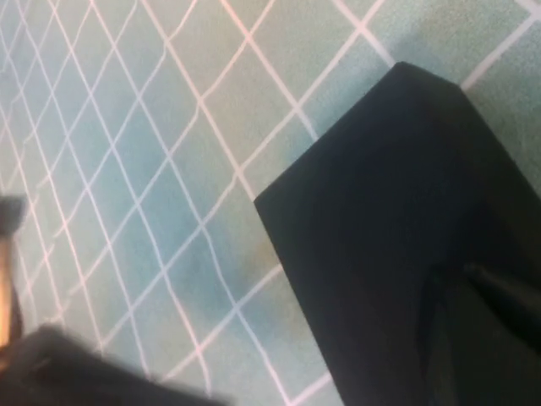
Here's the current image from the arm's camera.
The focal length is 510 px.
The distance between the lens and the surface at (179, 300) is 10.7 inches.
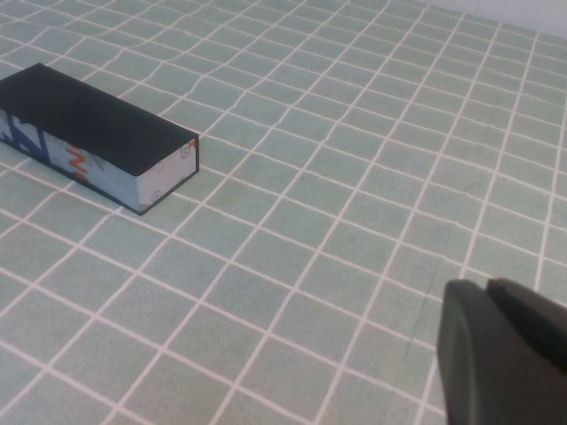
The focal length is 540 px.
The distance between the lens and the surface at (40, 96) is 18.0 inches.
